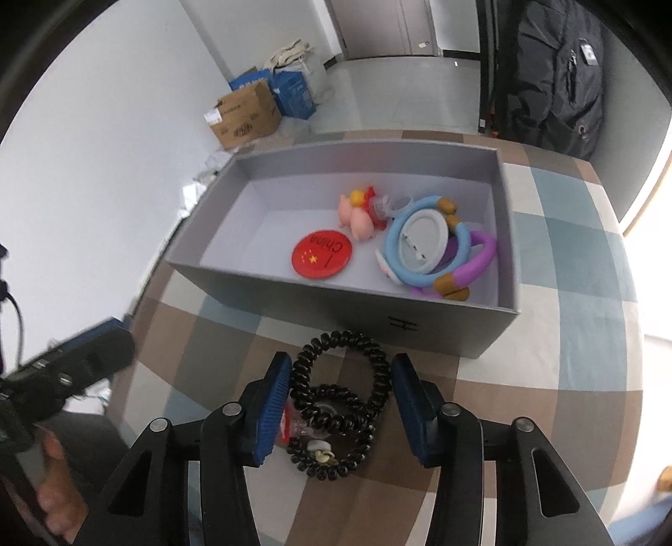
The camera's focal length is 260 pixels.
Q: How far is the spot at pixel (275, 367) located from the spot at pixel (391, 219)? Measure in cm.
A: Close to 12.5 cm.
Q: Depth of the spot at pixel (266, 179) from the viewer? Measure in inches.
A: I'd say 7.1 in.
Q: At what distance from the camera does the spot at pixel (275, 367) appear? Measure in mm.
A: Depth: 103 mm.
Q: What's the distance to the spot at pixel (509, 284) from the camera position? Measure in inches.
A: It's about 3.2 in away.
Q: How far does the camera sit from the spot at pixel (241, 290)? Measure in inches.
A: Approximately 5.1 in.
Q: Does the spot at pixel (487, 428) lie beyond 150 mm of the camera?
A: No
